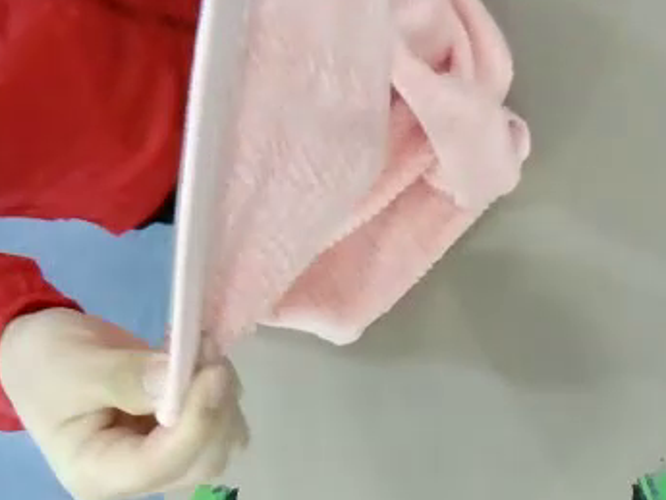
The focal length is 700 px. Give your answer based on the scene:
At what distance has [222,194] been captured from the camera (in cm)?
27.8

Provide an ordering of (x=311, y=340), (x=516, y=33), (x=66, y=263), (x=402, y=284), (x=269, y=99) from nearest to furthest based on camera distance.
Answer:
(x=269, y=99), (x=516, y=33), (x=402, y=284), (x=311, y=340), (x=66, y=263)

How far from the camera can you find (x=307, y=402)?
0.628 m

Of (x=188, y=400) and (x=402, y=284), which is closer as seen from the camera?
(x=188, y=400)

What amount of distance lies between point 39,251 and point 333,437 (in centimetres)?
185.0

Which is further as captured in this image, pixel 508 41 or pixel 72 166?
pixel 72 166

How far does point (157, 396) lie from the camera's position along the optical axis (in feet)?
0.841

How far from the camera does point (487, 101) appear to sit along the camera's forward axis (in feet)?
1.459

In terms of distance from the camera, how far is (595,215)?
500mm

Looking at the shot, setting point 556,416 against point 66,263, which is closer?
point 556,416

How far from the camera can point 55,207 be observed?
0.673 metres

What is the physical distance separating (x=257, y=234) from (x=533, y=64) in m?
0.318

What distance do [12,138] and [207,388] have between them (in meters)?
0.392

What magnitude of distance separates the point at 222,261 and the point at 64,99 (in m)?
0.370

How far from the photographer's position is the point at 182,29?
679 millimetres

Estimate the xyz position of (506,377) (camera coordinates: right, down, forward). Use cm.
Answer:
(13.7, 10.1, 53.6)

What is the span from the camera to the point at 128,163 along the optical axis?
2.207 ft

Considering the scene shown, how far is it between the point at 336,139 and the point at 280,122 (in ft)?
0.171

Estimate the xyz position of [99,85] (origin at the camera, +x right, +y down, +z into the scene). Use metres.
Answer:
(-0.212, -0.148, 0.598)

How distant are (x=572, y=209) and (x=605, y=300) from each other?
0.074 m

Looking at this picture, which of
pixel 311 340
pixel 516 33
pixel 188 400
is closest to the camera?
pixel 188 400

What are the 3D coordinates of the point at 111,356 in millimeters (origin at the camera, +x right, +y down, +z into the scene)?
(-90, 41, 271)

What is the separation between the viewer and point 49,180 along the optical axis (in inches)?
24.22
